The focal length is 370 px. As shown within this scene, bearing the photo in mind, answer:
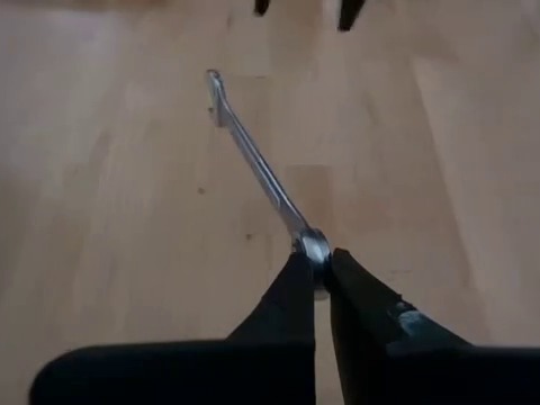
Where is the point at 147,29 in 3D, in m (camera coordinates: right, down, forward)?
(-0.120, -0.170, 0.365)

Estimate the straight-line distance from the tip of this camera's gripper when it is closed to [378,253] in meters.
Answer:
0.143

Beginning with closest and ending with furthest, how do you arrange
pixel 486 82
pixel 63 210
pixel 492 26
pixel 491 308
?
1. pixel 491 308
2. pixel 63 210
3. pixel 486 82
4. pixel 492 26

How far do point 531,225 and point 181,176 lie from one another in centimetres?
25.4

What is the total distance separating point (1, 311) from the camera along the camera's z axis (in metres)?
0.233

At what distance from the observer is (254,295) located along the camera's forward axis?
9.04 inches

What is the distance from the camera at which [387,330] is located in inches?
2.39

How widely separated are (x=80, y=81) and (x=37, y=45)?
0.075 m

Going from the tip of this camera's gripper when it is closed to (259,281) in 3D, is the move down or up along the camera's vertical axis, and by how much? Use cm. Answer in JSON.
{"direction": "down", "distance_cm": 3.1}

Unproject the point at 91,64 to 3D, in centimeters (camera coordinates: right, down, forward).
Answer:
(-16.4, -12.7, 34.4)

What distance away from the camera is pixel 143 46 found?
0.353m

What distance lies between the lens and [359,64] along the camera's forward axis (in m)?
0.328

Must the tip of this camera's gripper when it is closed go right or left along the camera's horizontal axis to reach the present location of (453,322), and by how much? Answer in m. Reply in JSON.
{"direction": "right", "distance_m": 0.097}

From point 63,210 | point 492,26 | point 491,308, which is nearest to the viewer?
point 491,308

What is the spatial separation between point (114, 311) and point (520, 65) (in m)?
0.390

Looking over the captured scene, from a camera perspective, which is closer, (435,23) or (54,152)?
(54,152)

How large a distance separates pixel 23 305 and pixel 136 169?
11.5cm

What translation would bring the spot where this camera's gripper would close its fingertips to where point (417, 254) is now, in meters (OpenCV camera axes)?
(0.083, 0.015, 0.128)

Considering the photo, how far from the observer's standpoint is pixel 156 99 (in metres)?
0.317

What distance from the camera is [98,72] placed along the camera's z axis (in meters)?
0.338

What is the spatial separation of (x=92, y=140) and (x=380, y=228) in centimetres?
23.4

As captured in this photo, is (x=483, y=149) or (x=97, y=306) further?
(x=483, y=149)

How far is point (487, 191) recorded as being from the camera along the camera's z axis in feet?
0.845

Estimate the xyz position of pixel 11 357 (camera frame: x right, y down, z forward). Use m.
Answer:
(-0.152, 0.091, 0.219)

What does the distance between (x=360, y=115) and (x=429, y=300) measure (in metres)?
0.156

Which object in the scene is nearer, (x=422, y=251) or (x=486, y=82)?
(x=422, y=251)

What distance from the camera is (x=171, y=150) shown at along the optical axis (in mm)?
290
